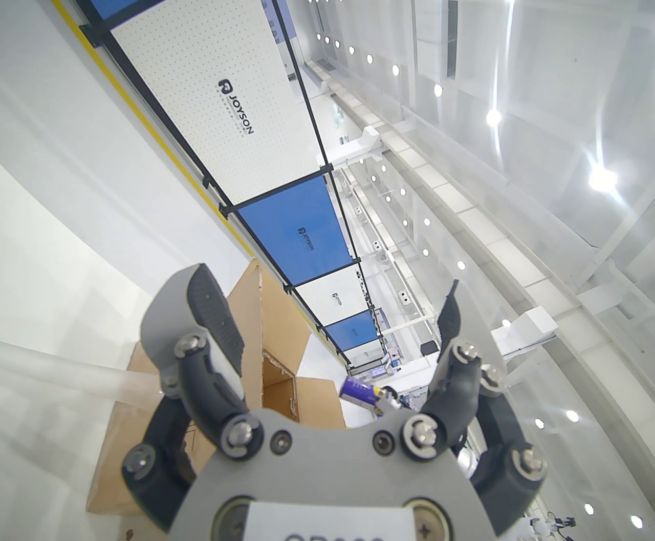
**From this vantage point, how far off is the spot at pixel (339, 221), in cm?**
292 centimetres or so.

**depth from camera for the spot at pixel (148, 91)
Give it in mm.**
Depth: 1620 millimetres.

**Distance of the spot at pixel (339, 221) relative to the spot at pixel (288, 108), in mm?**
I get 1303 millimetres.

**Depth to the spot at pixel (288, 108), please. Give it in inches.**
Estimated at 76 inches.

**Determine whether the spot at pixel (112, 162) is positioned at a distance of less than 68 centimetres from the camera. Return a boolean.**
False

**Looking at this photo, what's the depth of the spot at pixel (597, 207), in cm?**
Around 418 centimetres.

